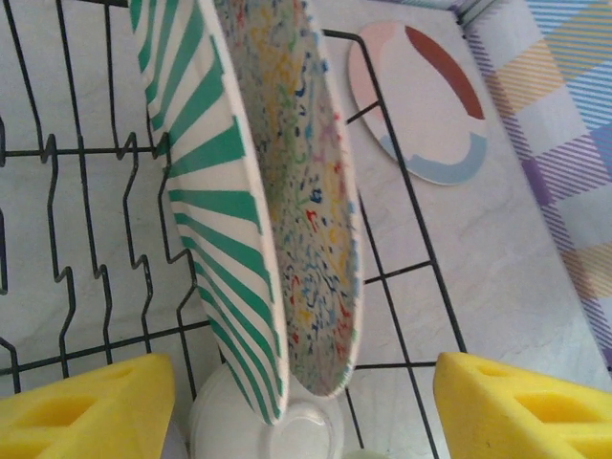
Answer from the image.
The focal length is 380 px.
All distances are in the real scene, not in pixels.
point (528, 411)–point (363, 238) distance ... 35.7 centimeters
3D distance between point (300, 63) and point (166, 374) ... 10.7 centimeters
camera-to-point (363, 238) distance ... 41.8 centimeters
depth at point (528, 411) ... 6.3 centimeters
